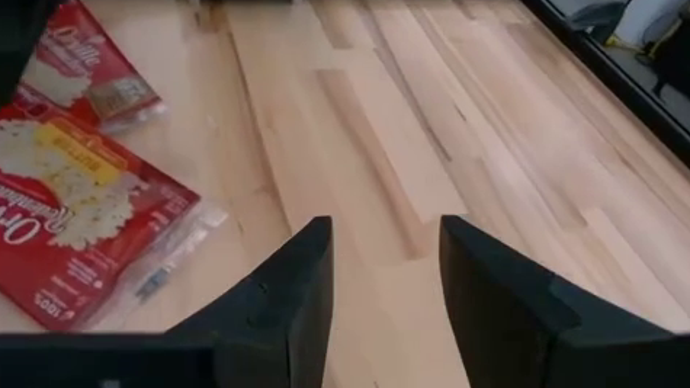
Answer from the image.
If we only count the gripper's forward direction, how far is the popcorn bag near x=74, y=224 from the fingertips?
The popcorn bag near x=74, y=224 is 13.8 cm ahead.

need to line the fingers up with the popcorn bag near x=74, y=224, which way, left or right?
Left, judging by the image.

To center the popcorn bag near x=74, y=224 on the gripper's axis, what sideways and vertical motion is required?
Move the gripper 16.5 cm to the left and 7.6 cm down.

